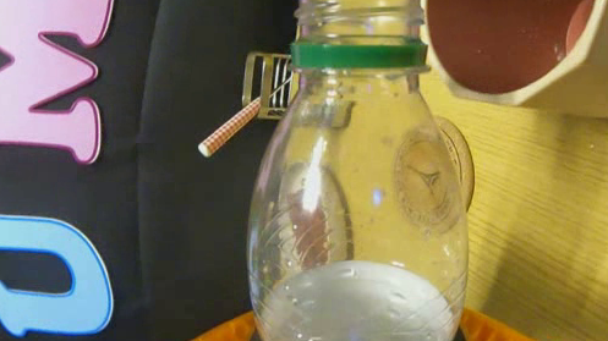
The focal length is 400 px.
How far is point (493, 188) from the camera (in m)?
0.258
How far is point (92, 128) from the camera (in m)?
0.552
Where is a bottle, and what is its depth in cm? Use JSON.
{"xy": [359, 204], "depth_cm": 8.8}
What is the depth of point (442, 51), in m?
0.144
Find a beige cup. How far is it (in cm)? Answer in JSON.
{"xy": [560, 18], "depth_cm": 18.5}
